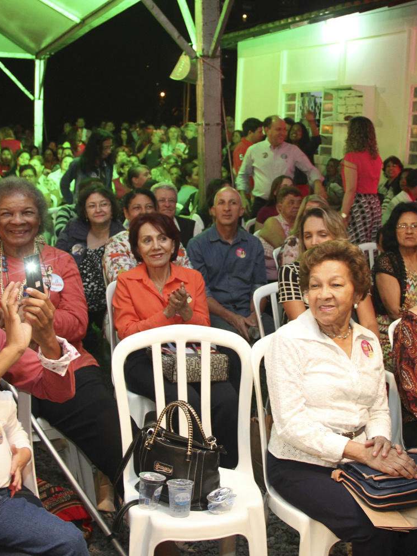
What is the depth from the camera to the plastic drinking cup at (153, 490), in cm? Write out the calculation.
Edges: (151, 471), (151, 510)
Physical size across the line of sight: about 13.0 cm
Size in the image = 510 - 471 = 39 px
Focal length: about 610 px
Distance from the camera = focal length * physical size / size in the image = 610 * 13.0 / 39 = 203.3 cm
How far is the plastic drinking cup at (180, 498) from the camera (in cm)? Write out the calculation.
Edges: (180, 478), (180, 517)
Physical size across the line of sight: about 12.9 cm
Size in the image = 517 - 478 = 39 px
Distance from the camera = focal length * physical size / size in the image = 610 * 12.9 / 39 = 201.8 cm
